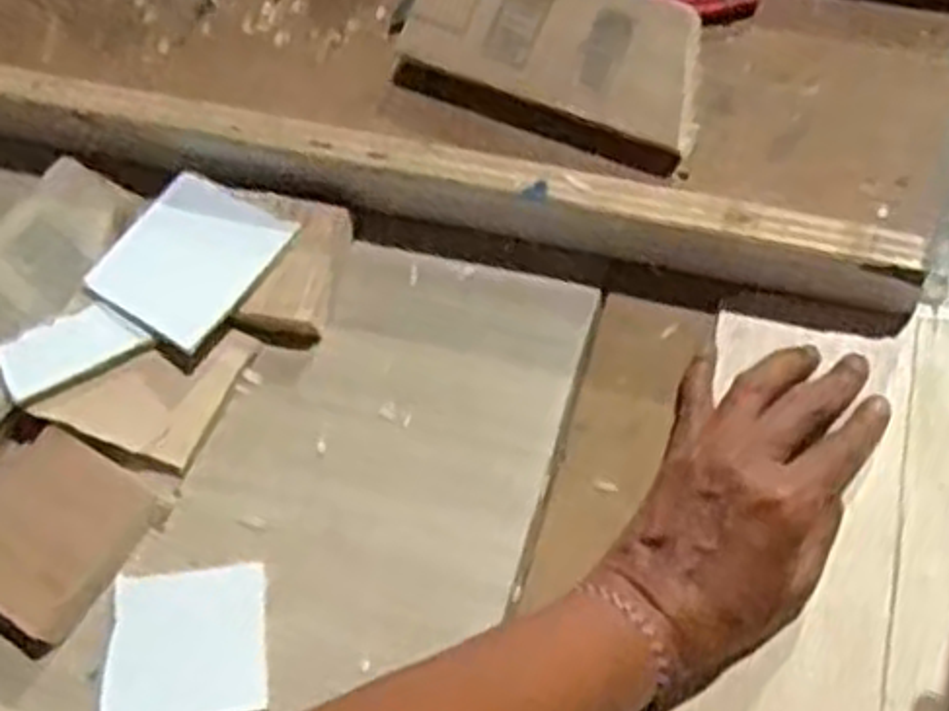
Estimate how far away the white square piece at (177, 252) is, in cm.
50.5
